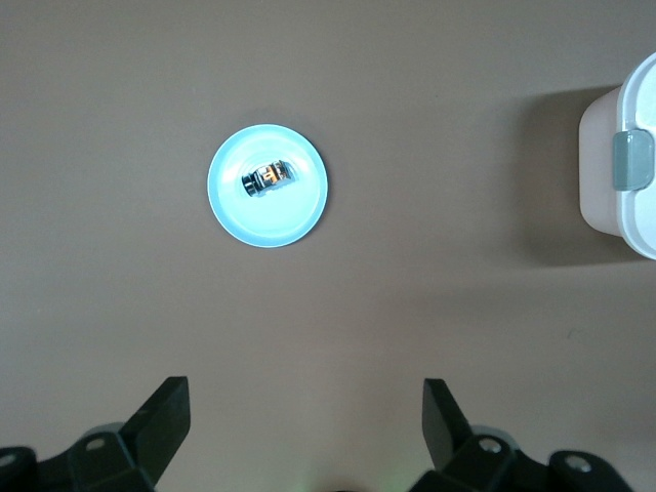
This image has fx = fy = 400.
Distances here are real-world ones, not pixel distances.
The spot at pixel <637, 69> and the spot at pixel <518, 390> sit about 47.2 cm from each other.
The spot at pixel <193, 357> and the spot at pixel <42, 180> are 38.1 cm apart.
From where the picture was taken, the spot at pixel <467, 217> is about 60.3 cm away.
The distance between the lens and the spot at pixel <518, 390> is 63.7 cm.
